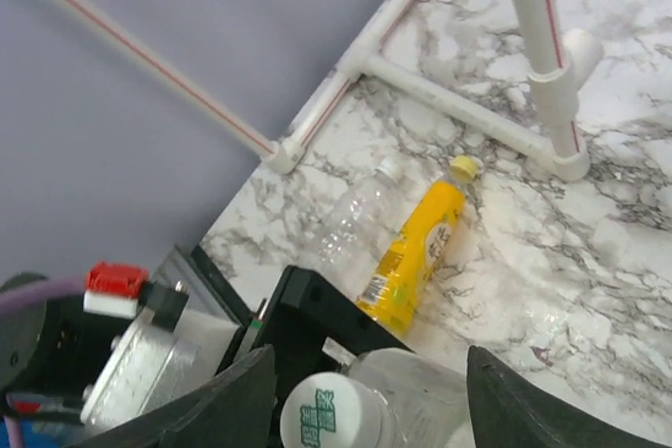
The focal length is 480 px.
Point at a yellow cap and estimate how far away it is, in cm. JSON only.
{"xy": [464, 168], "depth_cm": 53.8}
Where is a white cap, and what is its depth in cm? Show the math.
Pixel: (333, 420)
Edges: (285, 401), (375, 446)
Apparent span = sqrt((375 - 285)**2 + (446 - 401)**2) = 101 px
Real span ~ 3.1 cm
Distance from the camera = focal length * real span / apparent span = 480 * 3.1 / 101 = 14.7 cm
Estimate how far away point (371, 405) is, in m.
0.149
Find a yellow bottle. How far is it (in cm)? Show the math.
Pixel: (391, 296)
Edges: (402, 227), (442, 251)
Apparent span = sqrt((442 - 402)**2 + (251 - 227)**2) = 47 px
Real span ~ 5.1 cm
Distance from the camera = focal length * real span / apparent span = 480 * 5.1 / 47 = 52.1 cm
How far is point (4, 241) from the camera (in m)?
0.617
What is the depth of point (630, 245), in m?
0.462
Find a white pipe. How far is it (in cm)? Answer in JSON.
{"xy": [533, 145], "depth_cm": 50.9}
